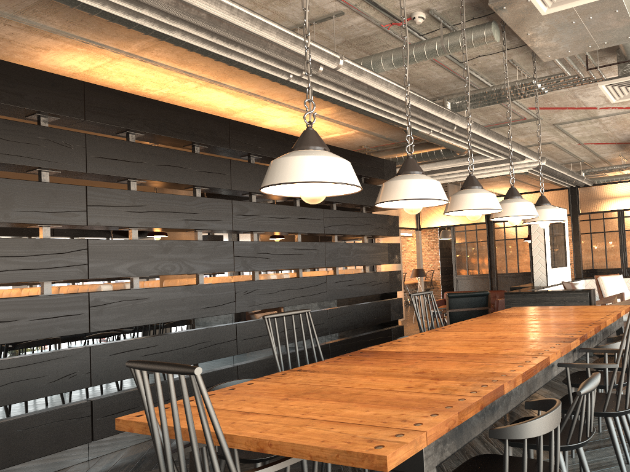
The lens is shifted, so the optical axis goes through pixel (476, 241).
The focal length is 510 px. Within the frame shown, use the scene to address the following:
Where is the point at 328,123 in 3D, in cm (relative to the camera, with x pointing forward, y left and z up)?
(644, 187, 148)

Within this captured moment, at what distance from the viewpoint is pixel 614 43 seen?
3896mm

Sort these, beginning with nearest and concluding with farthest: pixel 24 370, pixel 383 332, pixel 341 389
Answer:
pixel 341 389
pixel 24 370
pixel 383 332

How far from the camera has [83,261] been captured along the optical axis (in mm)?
3663

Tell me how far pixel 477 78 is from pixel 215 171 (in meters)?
2.64

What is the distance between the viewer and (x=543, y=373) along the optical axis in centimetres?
249

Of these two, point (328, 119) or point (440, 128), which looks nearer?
point (440, 128)

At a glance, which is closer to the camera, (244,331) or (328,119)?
(244,331)

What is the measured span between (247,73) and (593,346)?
386 centimetres

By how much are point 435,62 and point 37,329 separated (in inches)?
142

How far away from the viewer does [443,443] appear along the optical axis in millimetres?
1611

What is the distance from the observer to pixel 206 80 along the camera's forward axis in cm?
475

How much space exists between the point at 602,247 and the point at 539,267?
161 inches

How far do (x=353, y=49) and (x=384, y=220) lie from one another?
2.97 m

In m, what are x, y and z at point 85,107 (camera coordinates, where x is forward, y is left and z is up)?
(3.74, 2.86, 0.98)

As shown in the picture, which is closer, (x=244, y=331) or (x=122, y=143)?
(x=122, y=143)

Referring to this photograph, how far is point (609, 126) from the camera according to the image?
7.37 m

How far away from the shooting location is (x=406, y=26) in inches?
98.5

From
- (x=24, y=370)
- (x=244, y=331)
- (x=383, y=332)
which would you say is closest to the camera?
(x=24, y=370)

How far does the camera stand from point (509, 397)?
82.6 inches

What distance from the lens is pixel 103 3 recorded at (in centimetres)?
270

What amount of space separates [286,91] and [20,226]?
250cm

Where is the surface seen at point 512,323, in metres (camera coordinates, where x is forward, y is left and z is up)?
(3.77, -0.26, -0.61)
